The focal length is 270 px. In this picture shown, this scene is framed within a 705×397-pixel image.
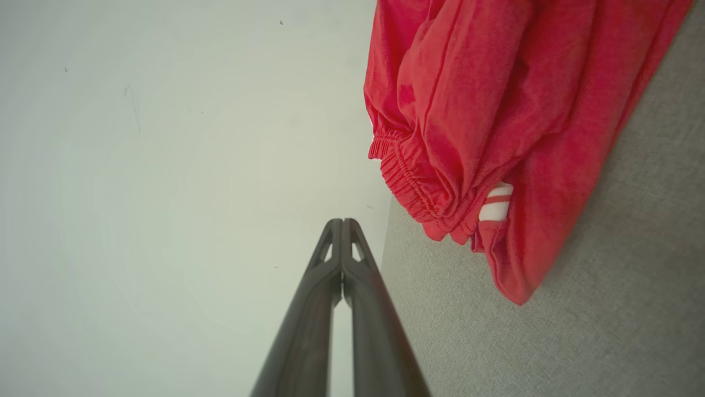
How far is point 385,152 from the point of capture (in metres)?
0.196

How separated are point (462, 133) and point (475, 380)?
18.8cm

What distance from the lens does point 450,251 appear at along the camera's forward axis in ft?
0.759

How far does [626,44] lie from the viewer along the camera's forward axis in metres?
0.089

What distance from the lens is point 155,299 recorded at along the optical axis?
2.322ft

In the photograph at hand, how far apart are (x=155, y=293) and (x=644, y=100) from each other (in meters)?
0.920

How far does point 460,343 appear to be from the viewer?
0.215 metres

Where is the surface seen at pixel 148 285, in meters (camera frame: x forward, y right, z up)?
(0.687, -0.530, -0.228)

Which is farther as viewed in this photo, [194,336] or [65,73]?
[194,336]

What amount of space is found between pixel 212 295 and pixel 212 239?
185 millimetres

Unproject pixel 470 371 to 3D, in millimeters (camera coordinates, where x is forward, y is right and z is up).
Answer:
(204, 91, -134)

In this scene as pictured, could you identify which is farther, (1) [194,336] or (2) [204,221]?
(1) [194,336]

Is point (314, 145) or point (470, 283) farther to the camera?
point (314, 145)

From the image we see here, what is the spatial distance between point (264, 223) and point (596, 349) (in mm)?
616

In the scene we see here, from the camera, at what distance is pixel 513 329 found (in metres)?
0.162

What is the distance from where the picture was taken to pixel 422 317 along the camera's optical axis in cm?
28.7

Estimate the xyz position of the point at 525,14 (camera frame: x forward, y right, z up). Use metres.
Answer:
(0.091, 0.061, 0.064)

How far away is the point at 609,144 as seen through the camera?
10.3cm

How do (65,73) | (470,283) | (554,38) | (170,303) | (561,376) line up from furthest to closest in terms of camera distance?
(170,303)
(65,73)
(470,283)
(561,376)
(554,38)

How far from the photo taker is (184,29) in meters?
0.466

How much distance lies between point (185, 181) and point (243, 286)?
31.6 cm

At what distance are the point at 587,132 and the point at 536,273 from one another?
0.067 m

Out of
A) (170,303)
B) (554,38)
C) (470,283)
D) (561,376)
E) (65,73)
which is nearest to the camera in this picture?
(554,38)
